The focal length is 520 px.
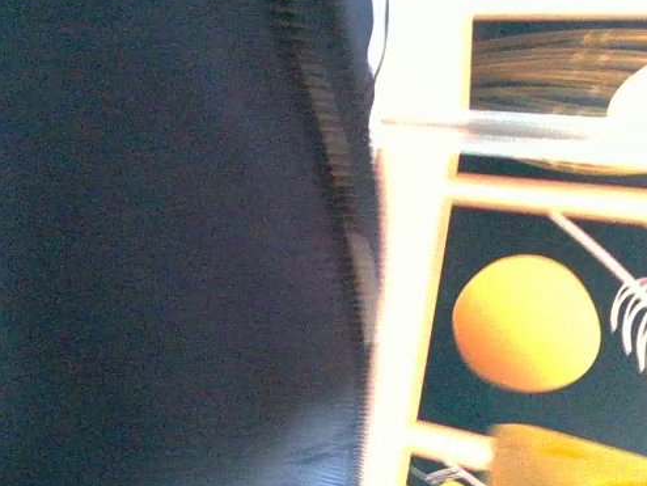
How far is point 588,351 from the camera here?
0.675 metres

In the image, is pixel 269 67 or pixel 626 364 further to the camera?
pixel 626 364

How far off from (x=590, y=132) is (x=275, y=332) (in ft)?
2.387

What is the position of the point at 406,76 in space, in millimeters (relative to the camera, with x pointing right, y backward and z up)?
(103, -665, 208)

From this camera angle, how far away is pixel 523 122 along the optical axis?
725mm

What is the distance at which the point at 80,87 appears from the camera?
0.081 metres

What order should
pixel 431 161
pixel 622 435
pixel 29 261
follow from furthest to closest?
pixel 431 161 > pixel 622 435 > pixel 29 261

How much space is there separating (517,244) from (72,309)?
0.716 metres

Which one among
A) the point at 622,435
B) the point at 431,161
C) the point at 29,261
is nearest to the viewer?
the point at 29,261

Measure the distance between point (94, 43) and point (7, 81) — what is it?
0.58 inches

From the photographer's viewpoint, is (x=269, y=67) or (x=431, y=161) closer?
(x=269, y=67)

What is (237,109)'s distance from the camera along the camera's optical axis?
0.090 meters

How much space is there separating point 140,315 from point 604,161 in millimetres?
763

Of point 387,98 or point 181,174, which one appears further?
point 387,98

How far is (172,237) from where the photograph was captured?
8.2 centimetres

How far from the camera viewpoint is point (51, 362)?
2.82 inches

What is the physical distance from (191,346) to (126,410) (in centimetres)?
1.4

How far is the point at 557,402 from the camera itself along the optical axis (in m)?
0.671

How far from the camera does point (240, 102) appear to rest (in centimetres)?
9.0

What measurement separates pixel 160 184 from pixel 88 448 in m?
0.041

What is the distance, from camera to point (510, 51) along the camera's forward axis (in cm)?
58.6

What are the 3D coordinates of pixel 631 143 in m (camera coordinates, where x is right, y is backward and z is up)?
(0.396, -0.696, 0.128)

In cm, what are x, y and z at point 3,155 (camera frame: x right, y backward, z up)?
(-4.8, -7.5, 1.3)
